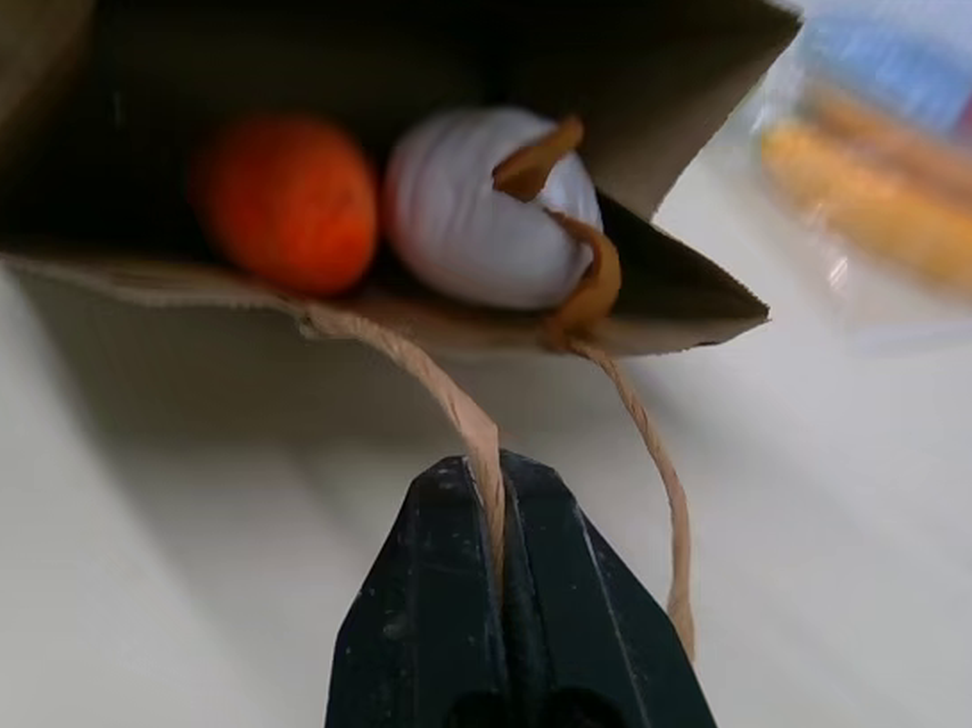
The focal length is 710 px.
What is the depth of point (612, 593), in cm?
6.7
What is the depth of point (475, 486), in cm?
8.1
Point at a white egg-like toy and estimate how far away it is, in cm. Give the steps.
Pixel: (480, 247)
Edges: (384, 208), (598, 208)
Size in pixels = 598 − 384 = 214 px
True size ≈ 5.3 cm
Distance = focal length × true size / size in pixels = 710 × 5.3 / 214 = 17.6 cm
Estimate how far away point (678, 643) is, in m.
0.06
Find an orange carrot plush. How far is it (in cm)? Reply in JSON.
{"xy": [282, 188], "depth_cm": 16.4}
